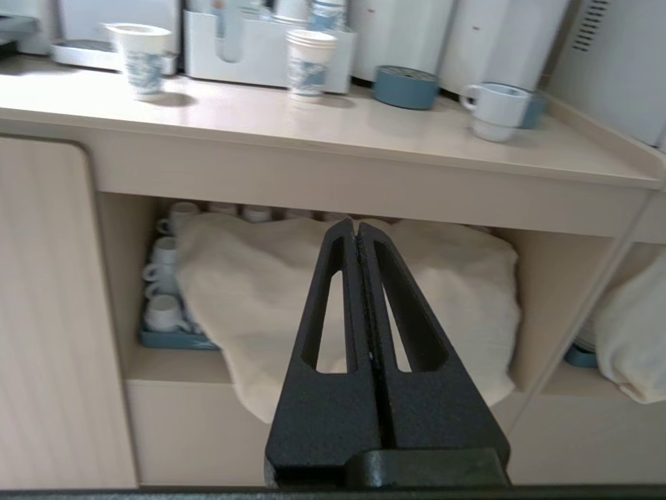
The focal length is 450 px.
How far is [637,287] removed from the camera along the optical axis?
0.948 m

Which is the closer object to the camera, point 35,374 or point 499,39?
point 35,374

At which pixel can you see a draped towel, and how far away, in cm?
(261,291), 87.2 cm

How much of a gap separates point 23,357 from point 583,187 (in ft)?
3.084

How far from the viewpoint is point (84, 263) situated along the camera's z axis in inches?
25.92

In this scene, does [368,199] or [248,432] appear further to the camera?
[248,432]

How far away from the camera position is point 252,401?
85.8cm

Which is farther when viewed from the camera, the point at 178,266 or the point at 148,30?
the point at 178,266

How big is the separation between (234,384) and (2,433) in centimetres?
46.4

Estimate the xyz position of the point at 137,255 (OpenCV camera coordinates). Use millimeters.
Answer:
(-369, 11, 844)

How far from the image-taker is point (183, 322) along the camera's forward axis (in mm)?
892

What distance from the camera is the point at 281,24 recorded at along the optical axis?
2.438ft

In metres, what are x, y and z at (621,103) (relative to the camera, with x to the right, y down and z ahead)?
(0.543, -0.275, 0.871)

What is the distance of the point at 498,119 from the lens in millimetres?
703

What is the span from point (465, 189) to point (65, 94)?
578 mm

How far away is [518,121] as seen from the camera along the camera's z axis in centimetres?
71.1

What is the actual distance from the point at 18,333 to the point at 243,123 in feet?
1.666

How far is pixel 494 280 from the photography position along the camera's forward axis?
0.960 meters
